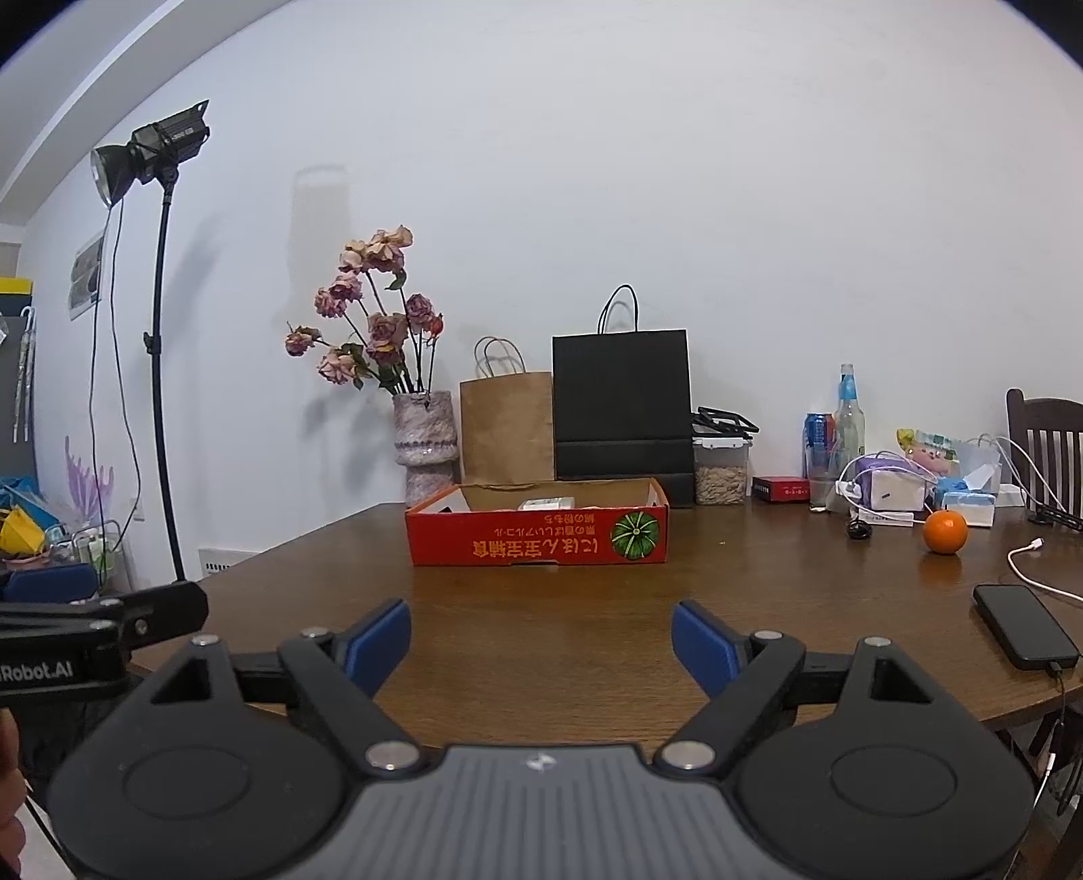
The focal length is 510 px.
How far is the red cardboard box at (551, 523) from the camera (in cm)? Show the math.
Physical size ~ 32.6 cm
Edge pixels: (406, 529), (667, 519)
Apparent size = sqrt((667 - 406)**2 + (529 - 519)**2) = 261 px
Depth = focal length * physical size / apparent size = 510 * 32.6 / 261 = 63.7 cm
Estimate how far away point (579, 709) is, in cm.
31.1
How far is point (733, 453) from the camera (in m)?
0.883
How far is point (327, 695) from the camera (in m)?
0.068
